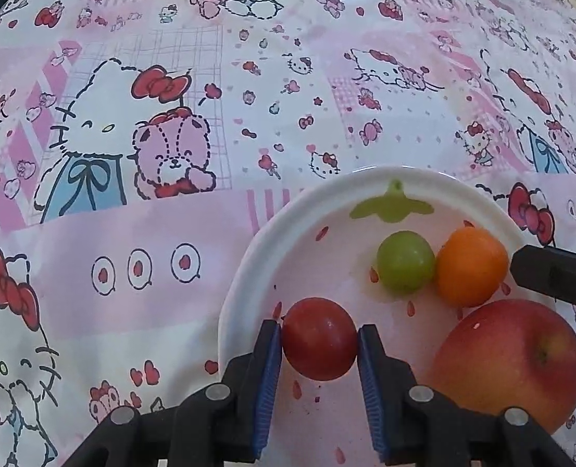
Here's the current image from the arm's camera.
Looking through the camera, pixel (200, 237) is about 14.8 cm away.
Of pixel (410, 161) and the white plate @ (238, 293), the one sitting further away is pixel (410, 161).
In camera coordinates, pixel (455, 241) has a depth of 14.9 cm.
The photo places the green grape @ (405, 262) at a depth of 15.0 cm.
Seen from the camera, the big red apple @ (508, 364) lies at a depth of 9.6 cm.
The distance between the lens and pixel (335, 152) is 17.7 cm.
